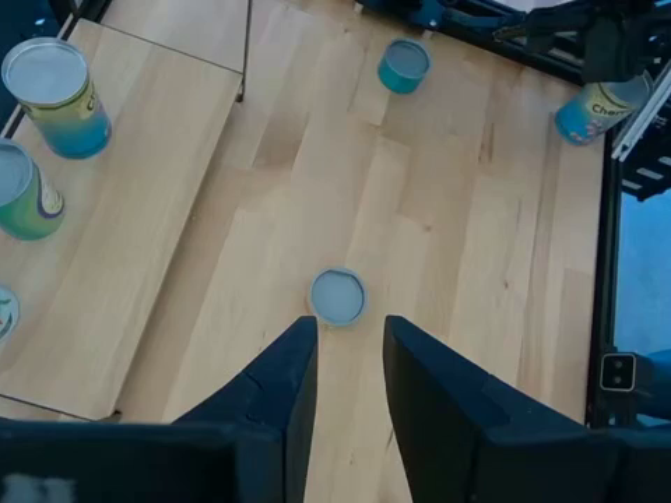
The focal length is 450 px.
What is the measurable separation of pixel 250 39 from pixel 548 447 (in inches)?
25.39

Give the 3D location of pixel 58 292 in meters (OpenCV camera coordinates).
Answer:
(-0.267, 0.040, 0.416)

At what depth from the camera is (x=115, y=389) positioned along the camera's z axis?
0.406 meters

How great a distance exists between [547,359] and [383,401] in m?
0.218

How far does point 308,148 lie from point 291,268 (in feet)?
0.521

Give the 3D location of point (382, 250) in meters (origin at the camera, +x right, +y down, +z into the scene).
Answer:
(0.056, -0.001, 0.557)

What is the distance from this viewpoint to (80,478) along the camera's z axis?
0.035m

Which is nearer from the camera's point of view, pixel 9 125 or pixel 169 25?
pixel 9 125

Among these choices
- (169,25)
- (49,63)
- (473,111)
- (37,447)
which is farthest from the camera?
(473,111)

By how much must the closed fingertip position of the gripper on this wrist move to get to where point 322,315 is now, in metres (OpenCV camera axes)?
(-0.018, 0.048, 0.377)

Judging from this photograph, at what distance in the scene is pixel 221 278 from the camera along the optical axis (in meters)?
0.500

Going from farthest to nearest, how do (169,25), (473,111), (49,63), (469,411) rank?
(473,111) → (169,25) → (49,63) → (469,411)

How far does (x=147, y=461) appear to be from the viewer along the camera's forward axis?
35 mm

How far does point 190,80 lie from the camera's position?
0.512m

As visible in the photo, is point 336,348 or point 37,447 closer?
point 37,447

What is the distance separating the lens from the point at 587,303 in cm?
60.6

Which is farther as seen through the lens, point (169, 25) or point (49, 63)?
point (169, 25)

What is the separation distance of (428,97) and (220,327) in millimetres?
422

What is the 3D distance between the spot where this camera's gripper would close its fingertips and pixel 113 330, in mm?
381

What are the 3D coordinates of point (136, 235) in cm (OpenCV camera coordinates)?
(-20.4, -1.7, 44.9)

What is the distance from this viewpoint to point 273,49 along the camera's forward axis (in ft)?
1.979

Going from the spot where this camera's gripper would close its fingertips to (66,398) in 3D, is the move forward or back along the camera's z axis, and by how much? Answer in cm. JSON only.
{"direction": "forward", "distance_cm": 28.3}

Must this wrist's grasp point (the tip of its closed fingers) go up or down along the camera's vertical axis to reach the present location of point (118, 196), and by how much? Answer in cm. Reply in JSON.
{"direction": "up", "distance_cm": 7.8}

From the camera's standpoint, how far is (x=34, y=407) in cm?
39.0

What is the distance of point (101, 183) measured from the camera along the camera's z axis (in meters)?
0.455

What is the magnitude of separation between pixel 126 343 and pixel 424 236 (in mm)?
363

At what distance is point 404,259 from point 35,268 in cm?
40.1
